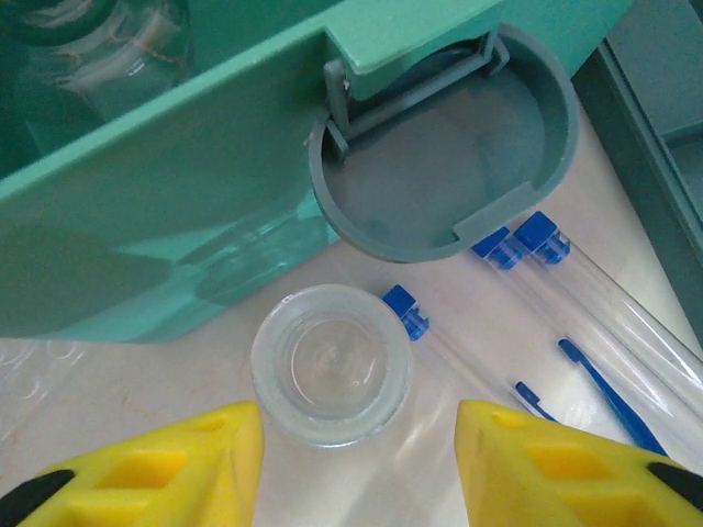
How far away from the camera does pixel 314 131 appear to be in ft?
0.23

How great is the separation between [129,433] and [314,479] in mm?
73

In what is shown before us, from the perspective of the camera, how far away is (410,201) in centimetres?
7.5

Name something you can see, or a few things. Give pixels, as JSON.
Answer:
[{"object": "small clear glass flask", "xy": [333, 361]}]

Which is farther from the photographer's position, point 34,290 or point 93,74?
point 93,74

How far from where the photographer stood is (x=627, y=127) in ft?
0.56

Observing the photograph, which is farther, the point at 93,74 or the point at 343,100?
the point at 93,74

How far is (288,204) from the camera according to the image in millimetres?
108

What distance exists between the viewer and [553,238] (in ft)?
0.56

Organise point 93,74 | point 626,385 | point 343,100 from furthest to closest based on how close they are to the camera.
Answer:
point 626,385, point 93,74, point 343,100

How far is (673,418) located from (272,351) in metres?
0.16

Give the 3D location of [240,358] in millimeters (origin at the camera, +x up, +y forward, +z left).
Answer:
(-38, 169, 44)

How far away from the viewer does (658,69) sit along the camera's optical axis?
19.8cm

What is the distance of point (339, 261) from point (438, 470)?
8.8cm

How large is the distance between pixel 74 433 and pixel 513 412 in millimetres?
162

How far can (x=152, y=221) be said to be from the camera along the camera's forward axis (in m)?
0.08

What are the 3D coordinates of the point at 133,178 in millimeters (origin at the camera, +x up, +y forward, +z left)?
(13, 64, 33)

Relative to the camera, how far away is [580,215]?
0.18m
